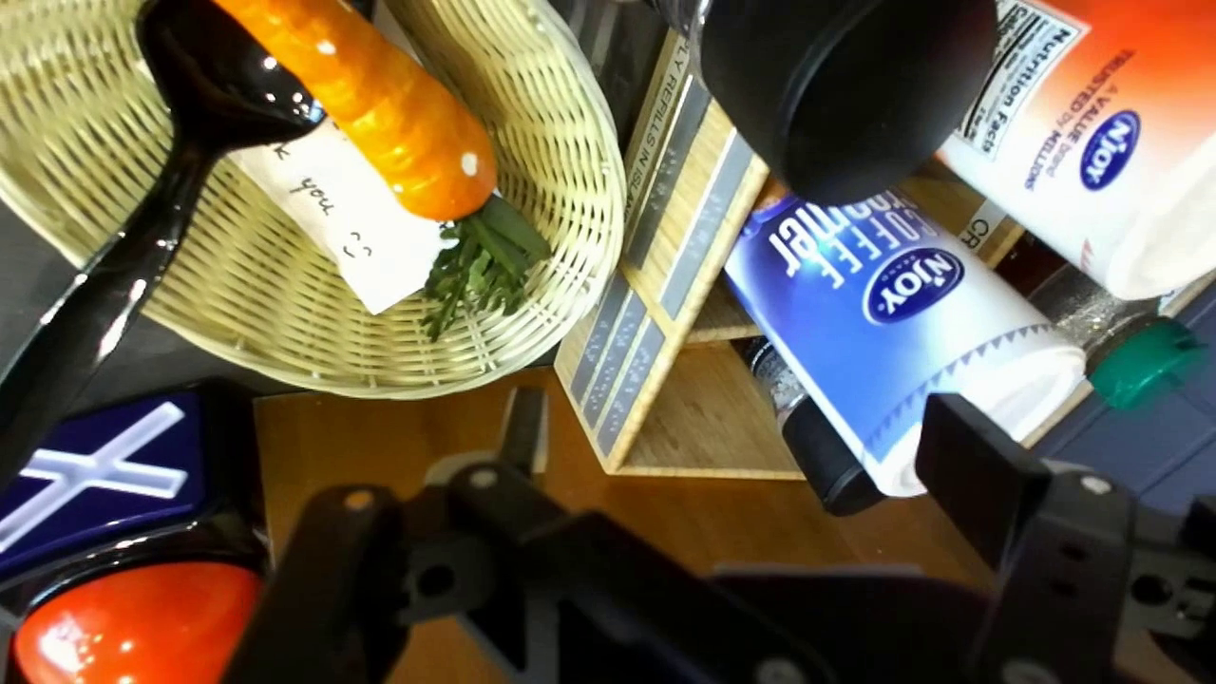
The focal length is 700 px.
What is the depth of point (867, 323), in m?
0.232
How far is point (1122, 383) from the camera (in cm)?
29.2
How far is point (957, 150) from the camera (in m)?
0.214
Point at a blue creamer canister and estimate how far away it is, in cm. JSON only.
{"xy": [883, 327], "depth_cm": 22.7}
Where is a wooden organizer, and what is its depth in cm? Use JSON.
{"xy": [703, 419], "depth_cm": 41.4}
